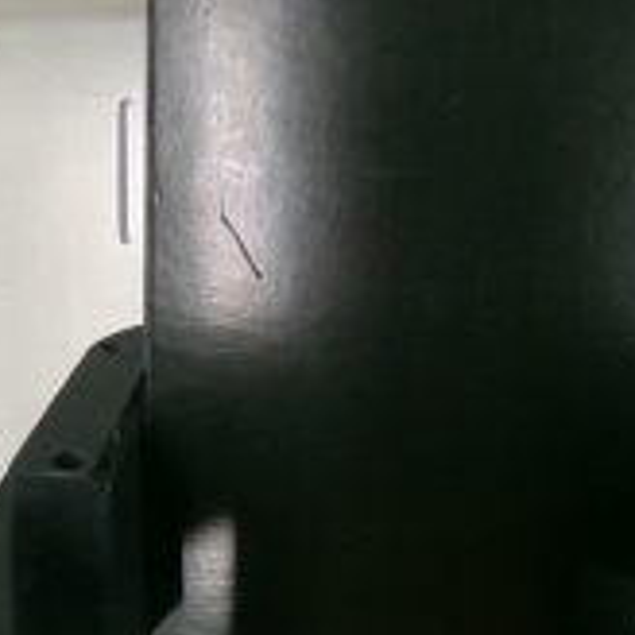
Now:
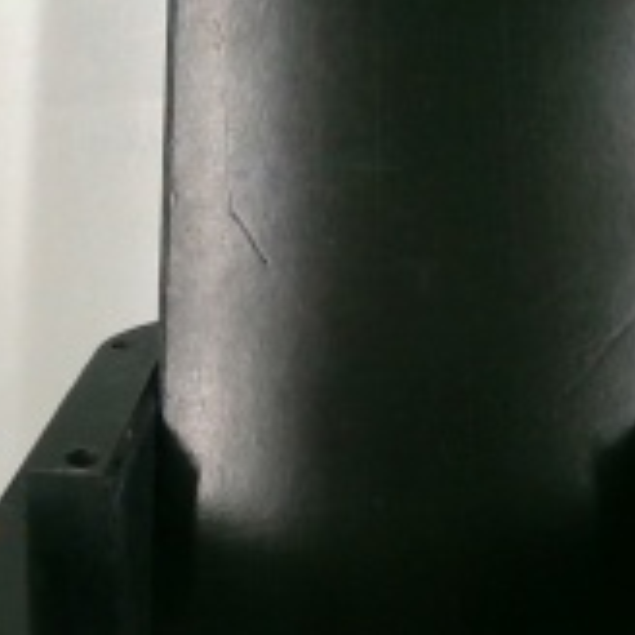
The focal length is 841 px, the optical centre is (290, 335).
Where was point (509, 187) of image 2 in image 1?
moved
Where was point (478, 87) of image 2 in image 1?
moved
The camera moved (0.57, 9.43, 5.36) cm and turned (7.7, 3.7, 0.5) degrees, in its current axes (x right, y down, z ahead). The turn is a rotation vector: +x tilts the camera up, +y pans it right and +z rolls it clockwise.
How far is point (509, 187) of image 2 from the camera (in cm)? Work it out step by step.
Match in image 1: it moved, so can't triangulate
Depth ≈ 7.9 cm
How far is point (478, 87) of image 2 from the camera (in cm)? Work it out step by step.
Match in image 1: it moved, so can't triangulate
Depth ≈ 7.9 cm
